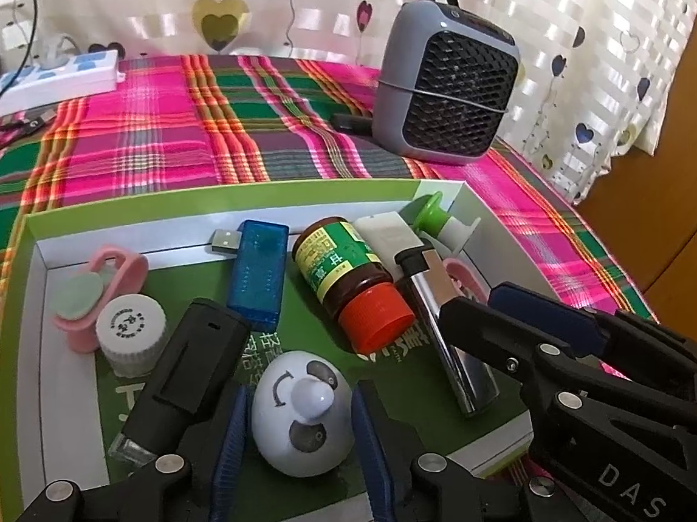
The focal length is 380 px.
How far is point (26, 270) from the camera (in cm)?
12.6
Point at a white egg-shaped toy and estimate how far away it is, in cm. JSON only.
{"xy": [303, 423], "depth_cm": 11.2}
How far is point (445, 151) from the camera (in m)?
0.269
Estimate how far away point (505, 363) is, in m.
0.106
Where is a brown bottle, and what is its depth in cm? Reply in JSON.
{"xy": [346, 272], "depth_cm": 14.5}
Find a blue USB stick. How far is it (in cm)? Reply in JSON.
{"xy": [257, 272], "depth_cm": 15.4}
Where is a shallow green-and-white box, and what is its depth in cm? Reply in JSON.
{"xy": [36, 345], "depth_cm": 12.4}
